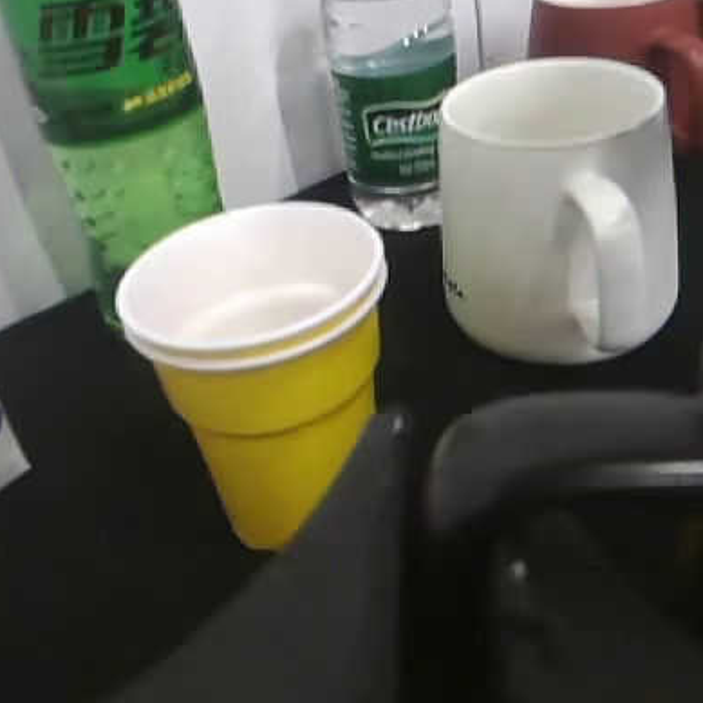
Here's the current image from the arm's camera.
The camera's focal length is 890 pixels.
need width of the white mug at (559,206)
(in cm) 7.7
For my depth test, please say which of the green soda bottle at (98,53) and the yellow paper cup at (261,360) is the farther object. green soda bottle
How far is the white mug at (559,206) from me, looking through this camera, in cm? 27.4
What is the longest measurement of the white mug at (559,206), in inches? 4.3
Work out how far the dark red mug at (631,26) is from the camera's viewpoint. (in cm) 38.8
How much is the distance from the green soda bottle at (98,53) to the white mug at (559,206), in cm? 15.0
